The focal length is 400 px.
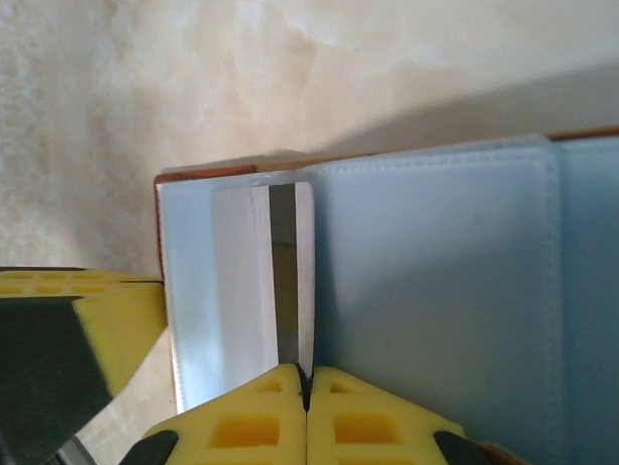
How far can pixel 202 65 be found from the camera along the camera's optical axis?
12.8cm

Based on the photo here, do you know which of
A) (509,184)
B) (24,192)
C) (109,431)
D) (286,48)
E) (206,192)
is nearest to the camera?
(509,184)

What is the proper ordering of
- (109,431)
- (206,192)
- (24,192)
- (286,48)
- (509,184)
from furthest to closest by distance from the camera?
(24,192), (109,431), (206,192), (286,48), (509,184)

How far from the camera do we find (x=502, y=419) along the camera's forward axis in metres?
0.070

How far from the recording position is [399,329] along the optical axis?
82mm

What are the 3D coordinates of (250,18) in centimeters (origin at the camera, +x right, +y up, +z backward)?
(-1.6, 6.0, -11.2)

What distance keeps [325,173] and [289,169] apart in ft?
0.056

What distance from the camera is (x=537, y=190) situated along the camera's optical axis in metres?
0.063

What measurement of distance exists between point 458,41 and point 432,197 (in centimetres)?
3.1

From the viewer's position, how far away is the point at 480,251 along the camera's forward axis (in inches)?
2.74

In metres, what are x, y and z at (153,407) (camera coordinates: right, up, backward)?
(-0.075, -0.084, -0.187)

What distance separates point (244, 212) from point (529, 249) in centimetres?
7.3

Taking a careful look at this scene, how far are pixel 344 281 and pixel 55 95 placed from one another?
207 millimetres

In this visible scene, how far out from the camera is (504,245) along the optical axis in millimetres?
67

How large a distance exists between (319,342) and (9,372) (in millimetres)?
90

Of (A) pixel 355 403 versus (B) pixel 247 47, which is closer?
(A) pixel 355 403

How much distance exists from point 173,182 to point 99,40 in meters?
0.084

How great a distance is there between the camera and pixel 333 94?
97 millimetres

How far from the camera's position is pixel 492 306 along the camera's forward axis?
6.9 cm

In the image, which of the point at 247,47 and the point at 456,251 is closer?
the point at 456,251

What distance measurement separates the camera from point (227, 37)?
0.119 metres

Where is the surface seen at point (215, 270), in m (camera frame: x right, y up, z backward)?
(-0.030, -0.012, -0.127)

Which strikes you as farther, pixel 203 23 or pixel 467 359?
pixel 203 23
